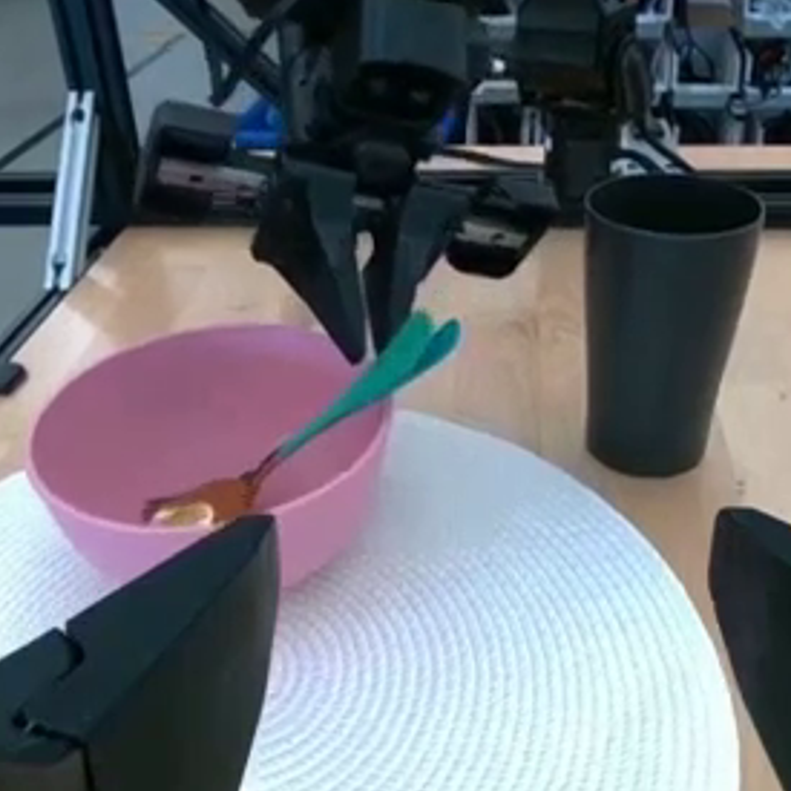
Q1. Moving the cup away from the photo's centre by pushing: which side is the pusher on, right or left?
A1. Left.

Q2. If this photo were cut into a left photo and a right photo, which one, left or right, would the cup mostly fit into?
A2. Right.

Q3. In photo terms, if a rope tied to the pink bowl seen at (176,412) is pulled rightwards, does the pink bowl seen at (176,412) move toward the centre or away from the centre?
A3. Toward the centre.

